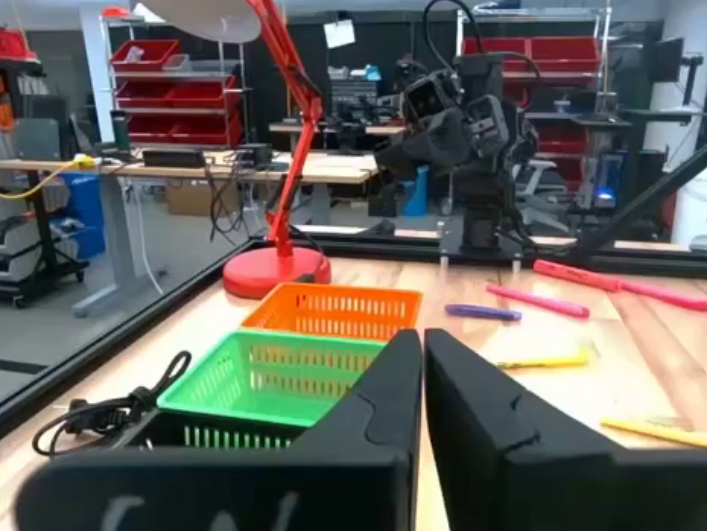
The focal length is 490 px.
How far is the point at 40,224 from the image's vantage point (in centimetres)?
282.1

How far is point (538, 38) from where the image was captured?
13.058 ft

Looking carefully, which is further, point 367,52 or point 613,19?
point 367,52

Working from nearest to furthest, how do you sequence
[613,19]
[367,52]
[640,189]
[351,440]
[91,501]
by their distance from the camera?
[91,501], [351,440], [640,189], [613,19], [367,52]

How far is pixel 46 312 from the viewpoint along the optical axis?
2.694 metres

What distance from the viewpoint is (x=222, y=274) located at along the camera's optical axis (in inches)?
26.40

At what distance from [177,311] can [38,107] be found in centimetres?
238.4

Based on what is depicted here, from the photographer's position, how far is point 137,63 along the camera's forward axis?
190.39 inches

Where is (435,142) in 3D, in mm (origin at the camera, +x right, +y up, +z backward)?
(91, 136, -542)

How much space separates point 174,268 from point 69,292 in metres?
0.614

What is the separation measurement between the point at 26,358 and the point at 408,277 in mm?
2204

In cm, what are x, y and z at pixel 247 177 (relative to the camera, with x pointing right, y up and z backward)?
(-43.9, 36.5, -206.9)

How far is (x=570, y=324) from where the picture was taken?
550 mm

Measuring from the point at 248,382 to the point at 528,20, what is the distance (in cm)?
456.0

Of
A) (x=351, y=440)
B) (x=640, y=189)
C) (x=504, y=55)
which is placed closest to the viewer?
(x=351, y=440)

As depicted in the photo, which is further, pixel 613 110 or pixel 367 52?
pixel 367 52

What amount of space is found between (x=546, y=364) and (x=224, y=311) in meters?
0.373

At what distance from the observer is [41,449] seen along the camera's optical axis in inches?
13.90

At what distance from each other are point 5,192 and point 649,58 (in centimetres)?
427.9

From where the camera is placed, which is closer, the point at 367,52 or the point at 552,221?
the point at 552,221

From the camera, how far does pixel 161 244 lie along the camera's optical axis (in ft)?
12.471

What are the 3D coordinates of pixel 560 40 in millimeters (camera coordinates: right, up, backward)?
(1689, 1839, -3925)

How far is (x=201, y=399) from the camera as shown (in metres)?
0.368
